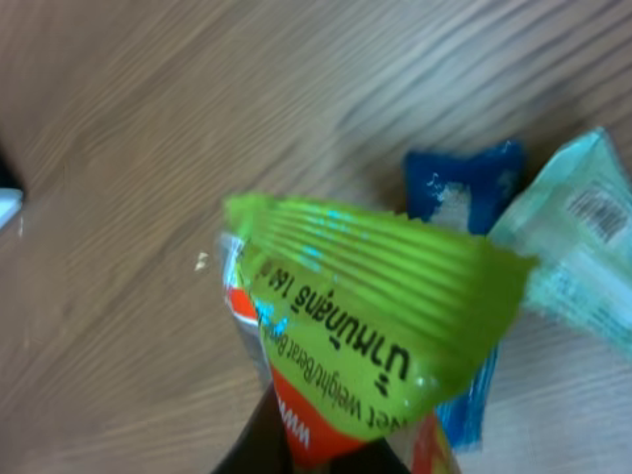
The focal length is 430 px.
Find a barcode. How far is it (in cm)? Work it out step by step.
Location: (595, 208)
Opposite edges: (580, 194), (618, 232)
Span in the image = sqrt((618 - 580)**2 + (232 - 194)**2) = 54 px
True span ~ 2.4 cm
Depth = focal length * true span / span in the image = 430 * 2.4 / 54 = 19.1 cm
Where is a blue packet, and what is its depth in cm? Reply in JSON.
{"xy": [461, 186], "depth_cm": 21.2}
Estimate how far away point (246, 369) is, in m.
0.327
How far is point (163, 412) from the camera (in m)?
0.377
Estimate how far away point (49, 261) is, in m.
0.379
